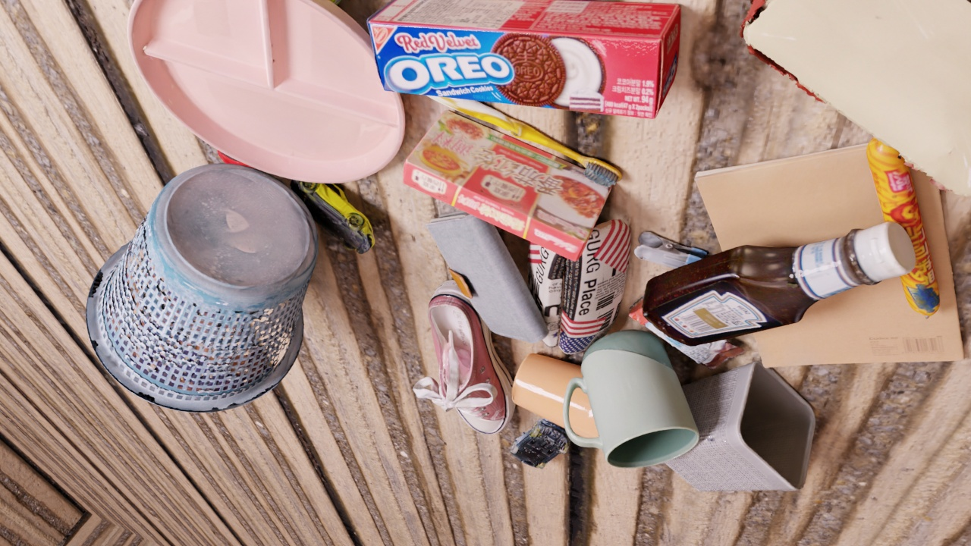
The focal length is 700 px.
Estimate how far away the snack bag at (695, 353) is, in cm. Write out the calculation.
Edge pixels: (630, 307), (739, 354)
Actual size ≈ 10.7 cm
Size in the image = √((739 − 630)² + (354 − 307)²) = 119 px
Depth = focal length × actual size / size in the image = 700 × 10.7 / 119 = 62.9 cm
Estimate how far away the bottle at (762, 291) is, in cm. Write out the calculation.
Edge pixels: (643, 313), (913, 248)
Actual size ≈ 20.6 cm
Size in the image = √((913 − 643)² + (313 − 248)²) = 278 px
Depth = focal length × actual size / size in the image = 700 × 20.6 / 278 = 51.9 cm
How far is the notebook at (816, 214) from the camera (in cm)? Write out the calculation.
Edge pixels: (719, 244), (949, 246)
Actual size ≈ 17.5 cm
Size in the image = √((949 − 719)² + (246 − 244)²) = 230 px
Depth = focal length × actual size / size in the image = 700 × 17.5 / 230 = 53.3 cm
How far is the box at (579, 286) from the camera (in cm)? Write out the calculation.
Edge pixels: (622, 220), (546, 345)
Actual size ≈ 13.2 cm
Size in the image = √((622 − 546)² + (345 − 220)²) = 146 px
Depth = focal length × actual size / size in the image = 700 × 13.2 / 146 = 63.3 cm
